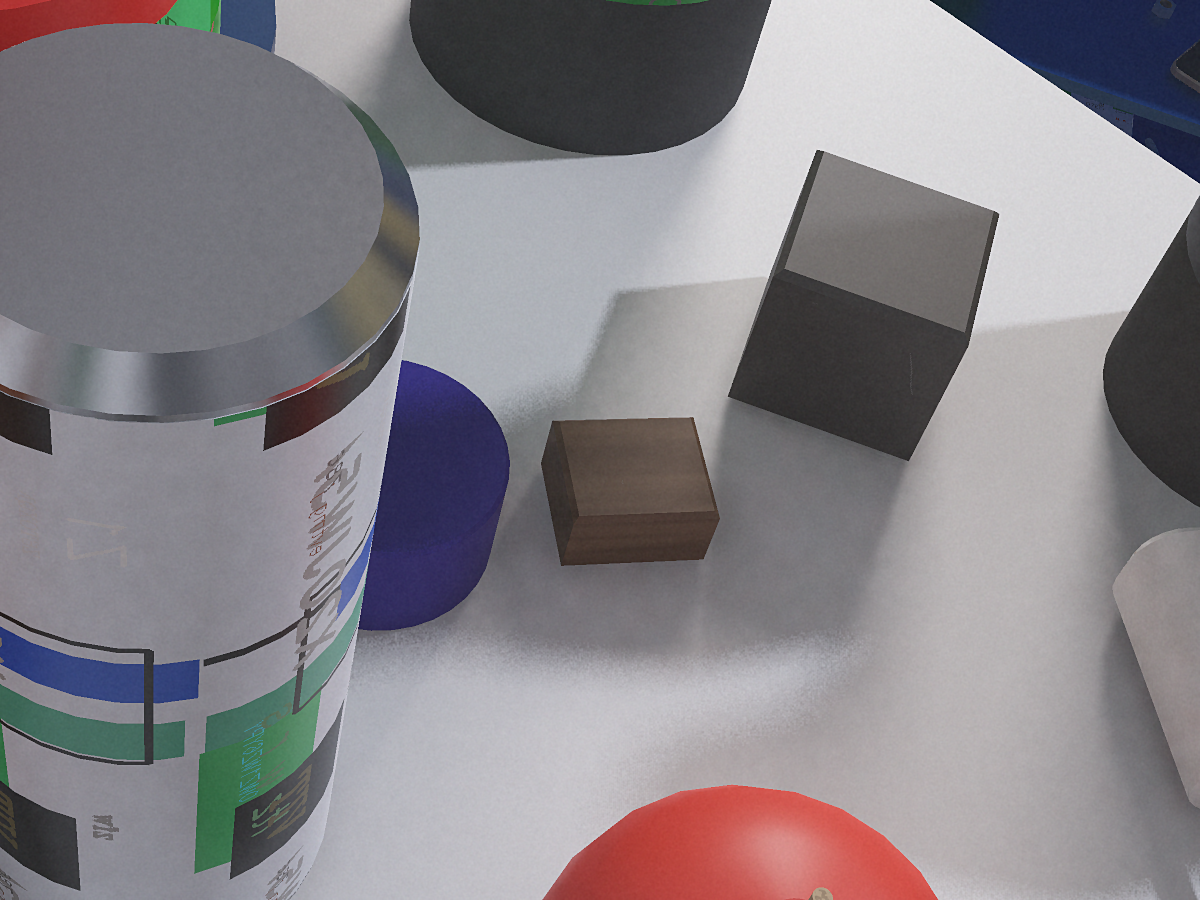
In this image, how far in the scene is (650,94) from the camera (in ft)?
1.26

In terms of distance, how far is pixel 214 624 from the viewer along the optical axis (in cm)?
20.0

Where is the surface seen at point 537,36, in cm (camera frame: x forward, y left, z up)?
(37.2, 1.2, 8.2)

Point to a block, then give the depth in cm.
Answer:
(628, 491), 32.2 cm

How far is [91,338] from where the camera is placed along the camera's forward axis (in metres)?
0.17

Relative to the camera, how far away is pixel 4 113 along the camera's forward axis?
0.18 meters

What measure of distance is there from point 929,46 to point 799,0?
0.03m

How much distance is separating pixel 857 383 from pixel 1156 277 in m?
0.07

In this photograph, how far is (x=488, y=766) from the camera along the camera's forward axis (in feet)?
0.99

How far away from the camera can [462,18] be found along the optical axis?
1.249ft

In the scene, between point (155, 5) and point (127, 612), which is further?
point (155, 5)

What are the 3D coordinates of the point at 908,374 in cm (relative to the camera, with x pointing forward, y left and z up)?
(33.9, -5.6, 1.4)

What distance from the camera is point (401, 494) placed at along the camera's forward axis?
0.30 metres

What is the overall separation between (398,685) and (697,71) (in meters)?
0.15

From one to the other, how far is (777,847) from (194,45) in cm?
12.1

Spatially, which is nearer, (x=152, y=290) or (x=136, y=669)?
(x=152, y=290)

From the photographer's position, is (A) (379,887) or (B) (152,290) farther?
(A) (379,887)

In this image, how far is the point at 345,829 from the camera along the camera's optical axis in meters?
0.29
